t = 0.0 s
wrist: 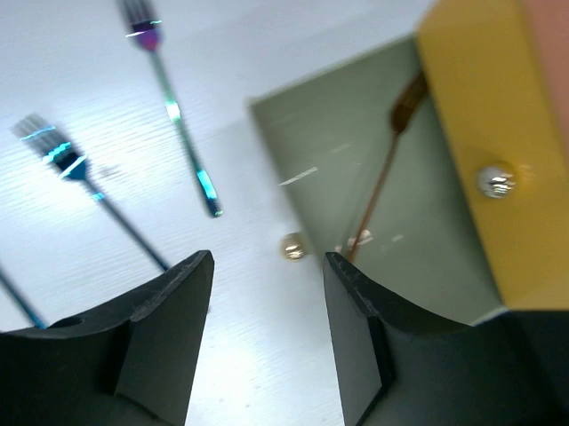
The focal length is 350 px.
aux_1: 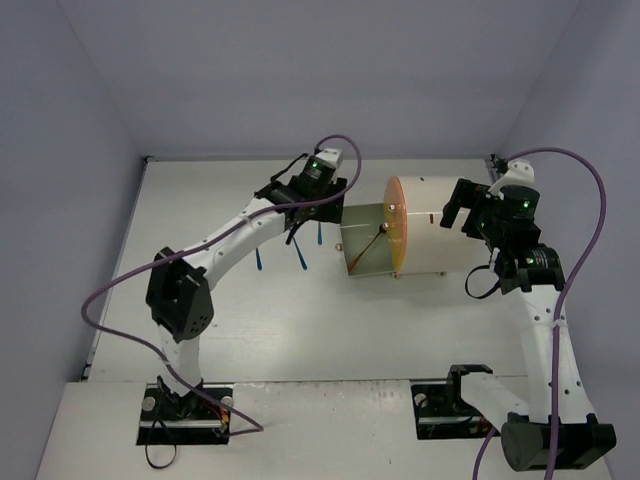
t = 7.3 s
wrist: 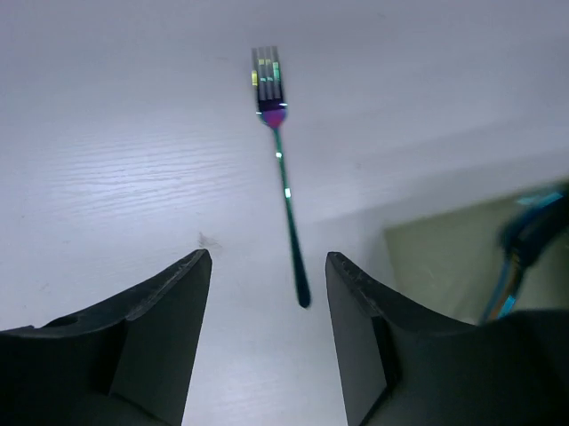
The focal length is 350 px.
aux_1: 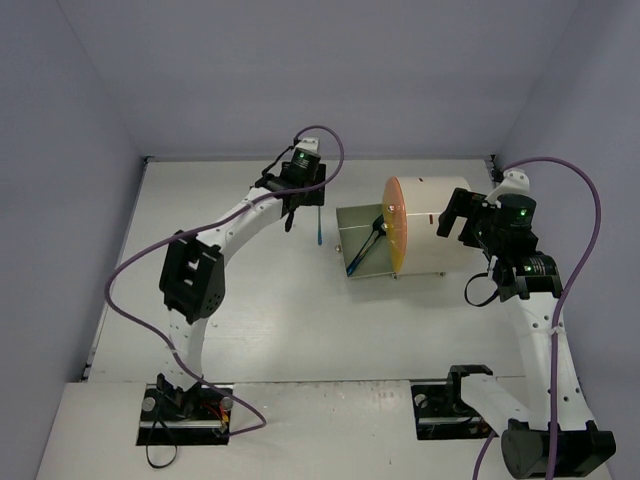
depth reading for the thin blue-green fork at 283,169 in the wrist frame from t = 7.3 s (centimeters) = 28.3
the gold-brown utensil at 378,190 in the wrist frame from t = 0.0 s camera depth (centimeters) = 33.0
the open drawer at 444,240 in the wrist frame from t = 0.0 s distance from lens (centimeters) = 34.4
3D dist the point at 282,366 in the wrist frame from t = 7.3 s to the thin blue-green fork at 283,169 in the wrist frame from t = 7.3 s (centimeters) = 16.3
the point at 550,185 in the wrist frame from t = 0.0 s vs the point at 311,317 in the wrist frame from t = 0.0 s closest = point at 550,185 in the wrist frame from t = 0.0 s
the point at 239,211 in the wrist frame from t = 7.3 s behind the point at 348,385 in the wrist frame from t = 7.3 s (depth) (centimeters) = 17.6
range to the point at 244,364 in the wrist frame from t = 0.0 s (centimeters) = 32.1
